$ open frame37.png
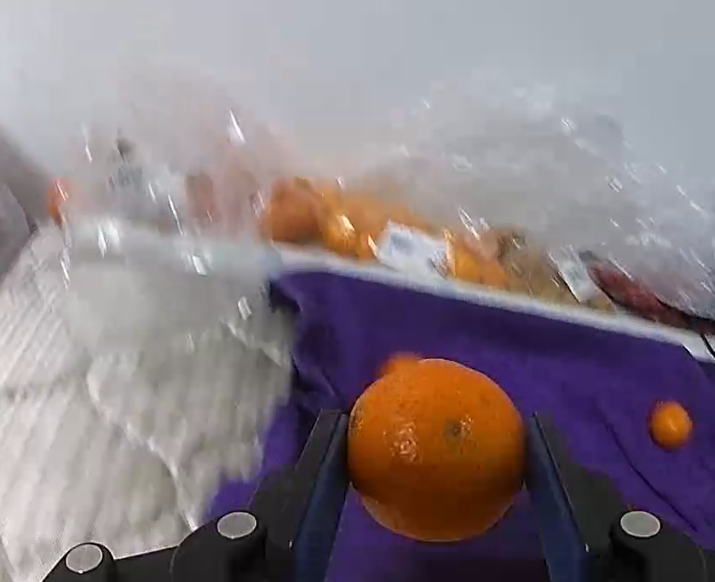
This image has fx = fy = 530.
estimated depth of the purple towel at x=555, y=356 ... 389 mm
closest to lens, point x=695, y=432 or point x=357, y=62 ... point x=695, y=432
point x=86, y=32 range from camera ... 420 mm
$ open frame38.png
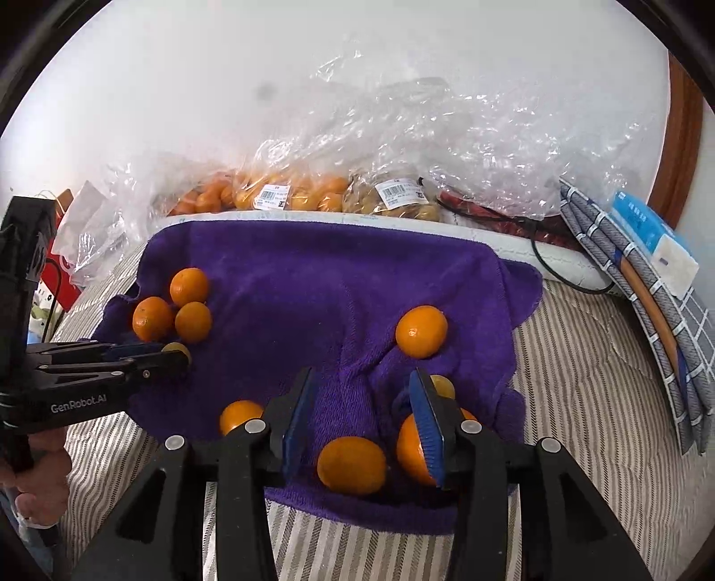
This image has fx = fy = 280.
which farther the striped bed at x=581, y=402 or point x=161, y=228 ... point x=161, y=228
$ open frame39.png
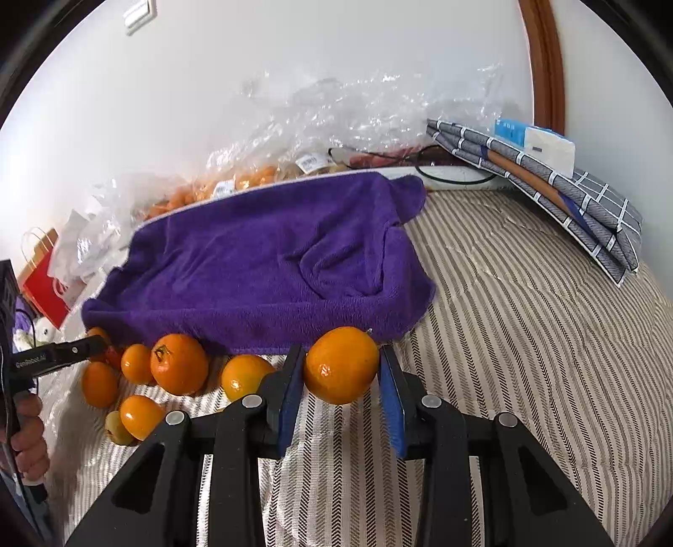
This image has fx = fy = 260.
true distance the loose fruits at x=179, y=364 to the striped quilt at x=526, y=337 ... 222 mm
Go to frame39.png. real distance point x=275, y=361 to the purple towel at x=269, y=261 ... 107 mm
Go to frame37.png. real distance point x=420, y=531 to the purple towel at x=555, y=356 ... 316 mm
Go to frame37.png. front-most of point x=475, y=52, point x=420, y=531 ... point x=420, y=531
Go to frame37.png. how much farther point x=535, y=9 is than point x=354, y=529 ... 214 mm
